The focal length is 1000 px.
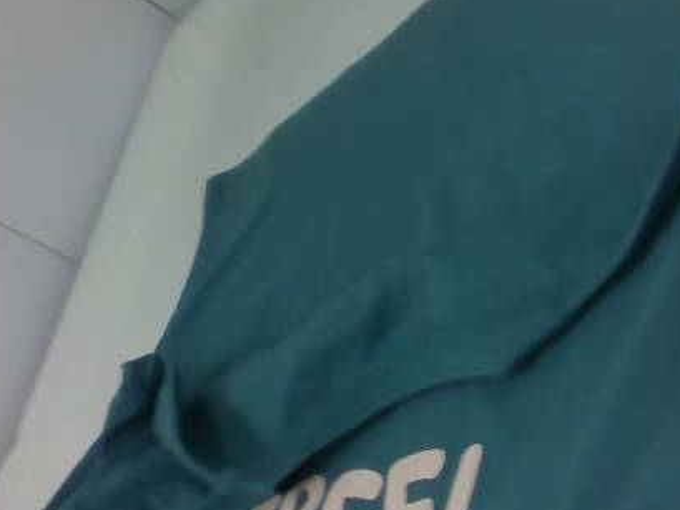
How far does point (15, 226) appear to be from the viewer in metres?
1.077

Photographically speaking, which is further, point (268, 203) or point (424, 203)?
point (268, 203)

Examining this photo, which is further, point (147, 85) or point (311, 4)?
point (147, 85)

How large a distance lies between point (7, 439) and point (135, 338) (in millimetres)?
257

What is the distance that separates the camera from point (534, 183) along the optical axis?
1.481 feet

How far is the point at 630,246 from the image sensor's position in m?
0.377

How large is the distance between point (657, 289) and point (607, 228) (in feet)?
0.150

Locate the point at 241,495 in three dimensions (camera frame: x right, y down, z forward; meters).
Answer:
(-0.052, 0.128, 0.537)

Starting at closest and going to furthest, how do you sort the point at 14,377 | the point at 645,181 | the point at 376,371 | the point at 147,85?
the point at 645,181 → the point at 376,371 → the point at 14,377 → the point at 147,85

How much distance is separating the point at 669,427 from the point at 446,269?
17.1cm

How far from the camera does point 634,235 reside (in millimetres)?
376

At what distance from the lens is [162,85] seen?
3.876 ft

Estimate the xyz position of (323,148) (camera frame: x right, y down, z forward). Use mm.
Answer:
(-11, -72, 675)

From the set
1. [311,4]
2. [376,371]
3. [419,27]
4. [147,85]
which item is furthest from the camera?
[147,85]

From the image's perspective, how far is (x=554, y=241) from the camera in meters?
0.419

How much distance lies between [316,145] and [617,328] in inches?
14.08

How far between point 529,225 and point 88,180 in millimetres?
802

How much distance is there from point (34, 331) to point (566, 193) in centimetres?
75.3

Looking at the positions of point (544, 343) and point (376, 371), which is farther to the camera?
point (376, 371)

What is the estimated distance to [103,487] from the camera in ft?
1.901

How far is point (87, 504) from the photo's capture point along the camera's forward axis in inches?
22.81

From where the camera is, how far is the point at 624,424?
33.8 cm

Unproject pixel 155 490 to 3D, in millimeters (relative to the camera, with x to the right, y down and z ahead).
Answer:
(-106, 136, 581)
